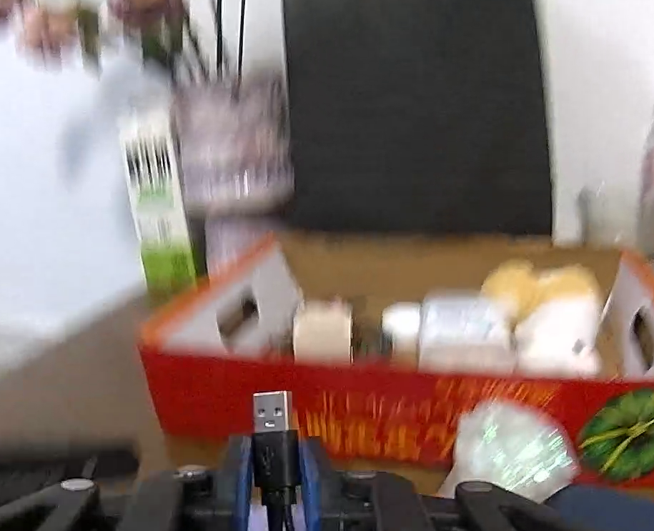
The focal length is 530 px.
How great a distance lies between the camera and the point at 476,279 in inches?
17.70

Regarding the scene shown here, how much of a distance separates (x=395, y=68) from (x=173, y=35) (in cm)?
23.2

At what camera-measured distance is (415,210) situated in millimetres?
488

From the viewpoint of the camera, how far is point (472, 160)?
0.454 metres

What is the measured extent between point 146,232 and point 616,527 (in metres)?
0.584

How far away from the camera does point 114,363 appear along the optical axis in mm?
433

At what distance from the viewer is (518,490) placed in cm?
19.2

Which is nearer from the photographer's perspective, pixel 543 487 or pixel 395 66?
pixel 543 487

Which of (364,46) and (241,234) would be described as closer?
(364,46)

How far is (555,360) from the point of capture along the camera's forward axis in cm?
31.0

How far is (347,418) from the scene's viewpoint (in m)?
0.271

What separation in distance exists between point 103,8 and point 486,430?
588 mm

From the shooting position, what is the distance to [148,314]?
1.767ft

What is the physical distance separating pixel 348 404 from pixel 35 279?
0.839m

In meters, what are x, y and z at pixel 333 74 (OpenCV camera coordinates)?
(0.009, -0.181, 0.481)

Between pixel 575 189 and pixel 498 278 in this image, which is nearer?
pixel 498 278

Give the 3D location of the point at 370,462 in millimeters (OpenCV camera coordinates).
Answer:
(25, 108, 278)

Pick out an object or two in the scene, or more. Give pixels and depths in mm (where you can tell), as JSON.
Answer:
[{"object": "red box", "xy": [418, 415], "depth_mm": 256}, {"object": "tape roll", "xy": [323, 333], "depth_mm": 386}, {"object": "yellow plush", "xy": [544, 294], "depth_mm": 371}, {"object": "dark blue pouch", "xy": [611, 522]}, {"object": "black USB cable", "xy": [273, 454]}, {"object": "crinkly plastic wrap", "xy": [511, 447], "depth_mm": 204}]
